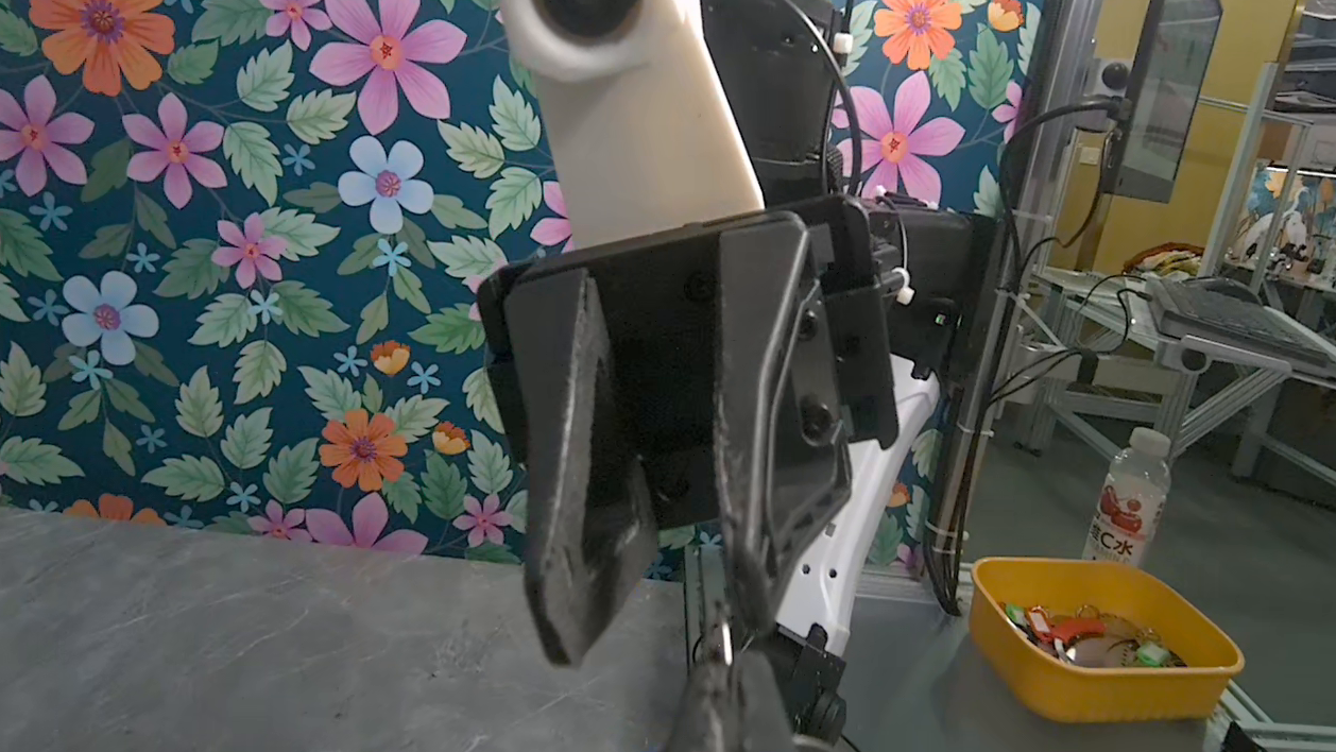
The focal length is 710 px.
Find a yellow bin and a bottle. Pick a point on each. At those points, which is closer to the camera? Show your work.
Yellow bin: at (1063, 693), depth: about 64.0 cm
Bottle: at (1141, 476), depth: about 84.5 cm
Compare the depths: 64.0 < 84.5
Answer: yellow bin
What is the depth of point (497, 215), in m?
0.721
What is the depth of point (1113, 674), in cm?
63.7
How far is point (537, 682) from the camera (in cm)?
59.5
